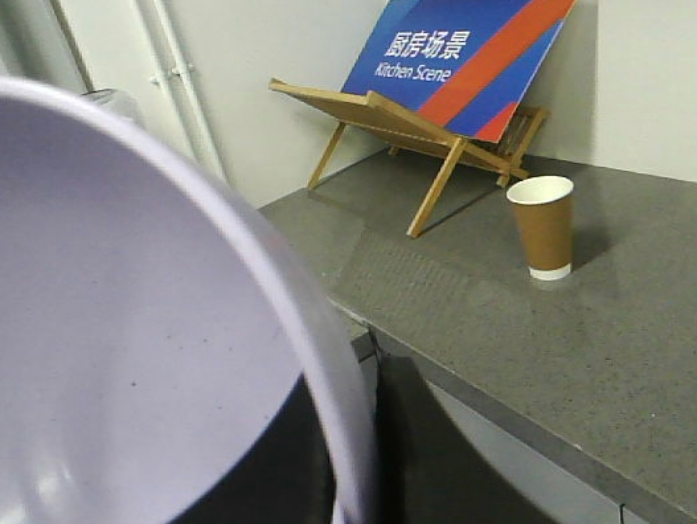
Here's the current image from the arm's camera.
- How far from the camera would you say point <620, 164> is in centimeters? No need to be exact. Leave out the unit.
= 122
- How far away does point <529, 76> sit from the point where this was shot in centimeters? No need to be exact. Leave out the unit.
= 108
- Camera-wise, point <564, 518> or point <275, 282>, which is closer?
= point <275, 282>
